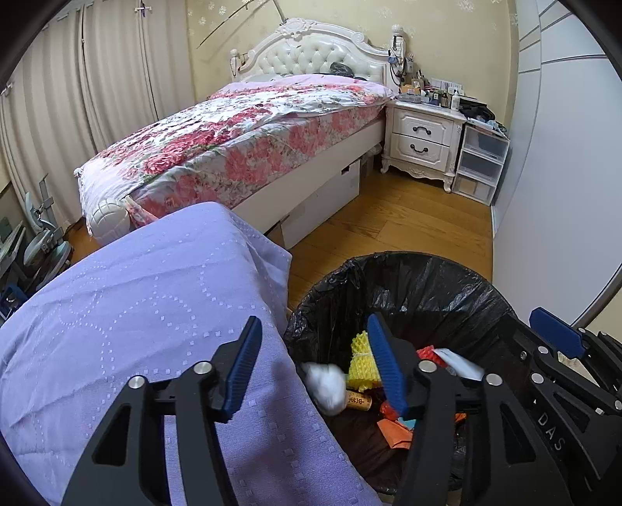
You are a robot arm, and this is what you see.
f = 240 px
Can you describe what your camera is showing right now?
I see a bedroom with a floral-covered bed, a white nightstand and beige curtains, and in front of my black and blue grippers are a lavender cloth and a black-lined bin with several small items in it.
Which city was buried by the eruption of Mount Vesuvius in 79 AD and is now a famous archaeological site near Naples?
Pompeii was buried by that eruption.
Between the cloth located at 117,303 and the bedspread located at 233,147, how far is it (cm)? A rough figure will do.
54
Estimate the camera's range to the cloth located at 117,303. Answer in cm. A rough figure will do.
16
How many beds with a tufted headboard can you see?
Just one bed.
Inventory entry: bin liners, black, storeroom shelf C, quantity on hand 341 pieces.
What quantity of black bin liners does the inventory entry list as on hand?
The entry lists 341 pieces on hand.
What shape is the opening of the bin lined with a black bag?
The opening of the bin is round.
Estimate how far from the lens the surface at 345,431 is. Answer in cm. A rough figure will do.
22
